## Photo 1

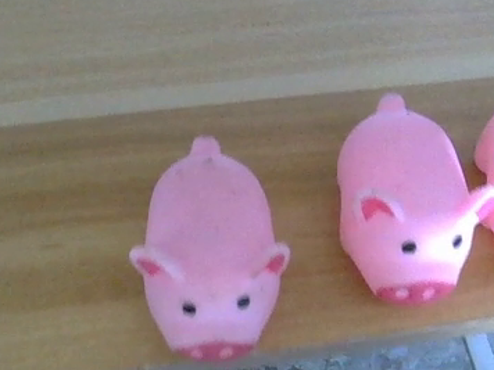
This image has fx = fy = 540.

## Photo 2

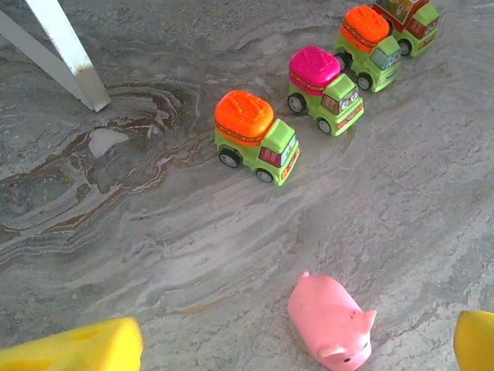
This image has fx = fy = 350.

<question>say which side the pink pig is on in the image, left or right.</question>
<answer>right</answer>
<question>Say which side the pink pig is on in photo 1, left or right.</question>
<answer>right</answer>
